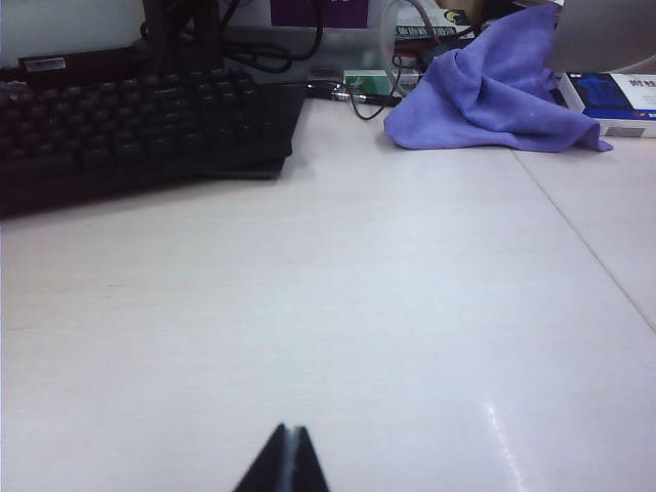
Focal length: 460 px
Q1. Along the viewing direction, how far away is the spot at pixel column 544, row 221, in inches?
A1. 14.6

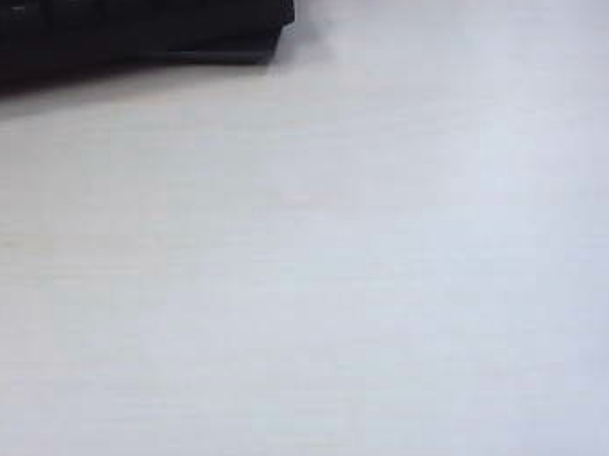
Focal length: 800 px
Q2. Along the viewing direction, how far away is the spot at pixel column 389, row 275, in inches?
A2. 11.5

